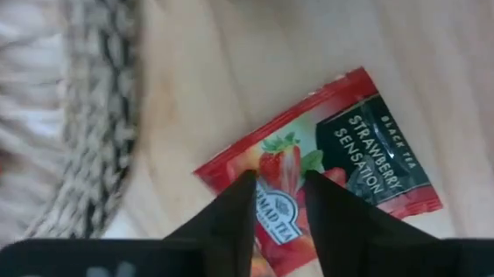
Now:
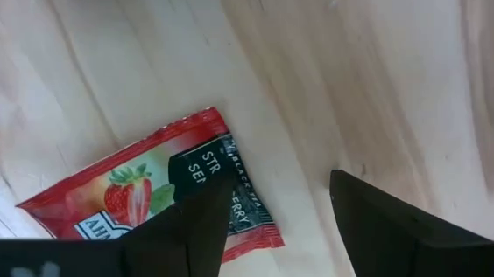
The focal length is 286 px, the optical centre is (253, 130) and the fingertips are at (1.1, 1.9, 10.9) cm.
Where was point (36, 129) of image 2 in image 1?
[185, 119]
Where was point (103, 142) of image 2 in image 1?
[243, 127]
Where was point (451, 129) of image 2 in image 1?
out of view
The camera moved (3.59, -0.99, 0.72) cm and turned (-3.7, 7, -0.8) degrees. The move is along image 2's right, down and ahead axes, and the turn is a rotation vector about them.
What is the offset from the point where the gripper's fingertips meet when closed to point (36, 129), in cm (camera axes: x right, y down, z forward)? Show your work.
Match in image 1: (185, 119)
Lens distortion: small
With the camera's turn undone = (185, 119) rotated by (3.7, -7, 0.8) degrees = (147, 98)
Disparity in x = 147 - 36 = 111 px
Pixels from centre = 147 - 253 = -106 px
Depth = (focal length * move right - pixels from centre * move ahead) / disparity = (286 * 3.59 - (-106) * 0.72) / 111 = (1026.74 - (-76.32)) / 111 = 1103.06 / 111 = 9.9 cm
Right of the camera = (x - centre x) * depth / focal length = (36 - 253) * 9.9 / 286 = -7.5 cm
Down from the camera = (y - centre y) * depth / focal length = (129 - 130) * 9.9 / 286 = 0.0 cm
From the fingertips = (right, down, depth) - fingertips = (-7.5, 0.0, 9.9) - (1.1, 1.9, 10.9) = (-8.6, -1.9, -1.0) cm
Between the fingers? no
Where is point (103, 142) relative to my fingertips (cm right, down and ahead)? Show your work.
Match in image 1: (243, 127)
Lens distortion: small
With the camera's turn undone = (243, 127) rotated by (3.7, -7, 0.8) degrees = (208, 108)
Disparity in x = 208 - 103 = 105 px
Pixels from centre = 208 - 253 = -45 px
Depth = (focal length * move right - pixels from centre * move ahead) / disparity = (286 * 3.59 - (-45) * 0.72) / 105 = (1026.74 - (-32.4)) / 105 = 1059.14 / 105 = 10.1 cm
Right of the camera = (x - centre x) * depth / focal length = (103 - 253) * 10.1 / 286 = -5.3 cm
Down from the camera = (y - centre y) * depth / focal length = (142 - 130) * 10.1 / 286 = 0.4 cm
From the fingertips = (right, down, depth) - fingertips = (-5.3, 0.4, 10.1) - (1.1, 1.9, 10.9) = (-6.4, -1.5, -0.8) cm
Between the fingers? no
